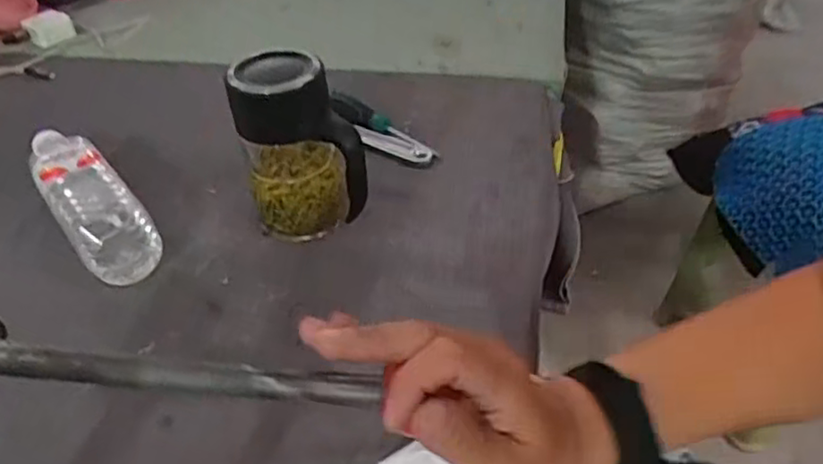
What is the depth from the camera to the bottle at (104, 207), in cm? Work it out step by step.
Opposite edges: (47, 129), (140, 281)
Real size across the line of sight ≈ 16.1 cm
Size in the image = sqrt((140 - 47)^2 + (281 - 129)^2) = 178 px
Focal length ≈ 670 px
Depth = focal length * real size / size in the image = 670 * 16.1 / 178 = 60.6 cm
